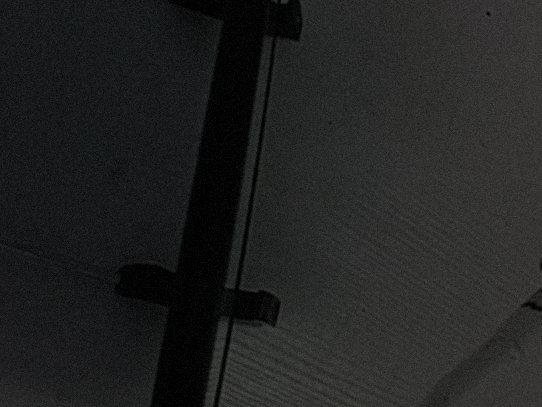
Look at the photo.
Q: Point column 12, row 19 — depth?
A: 28.7 cm
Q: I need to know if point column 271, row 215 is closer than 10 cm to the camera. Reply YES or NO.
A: NO
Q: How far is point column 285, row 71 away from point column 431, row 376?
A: 18.5 cm
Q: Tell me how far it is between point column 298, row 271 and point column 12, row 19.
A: 19.2 cm
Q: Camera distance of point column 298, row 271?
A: 31.4 cm
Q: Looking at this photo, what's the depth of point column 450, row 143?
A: 37.3 cm
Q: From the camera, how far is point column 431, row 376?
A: 33.0 cm
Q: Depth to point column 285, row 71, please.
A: 34.0 cm
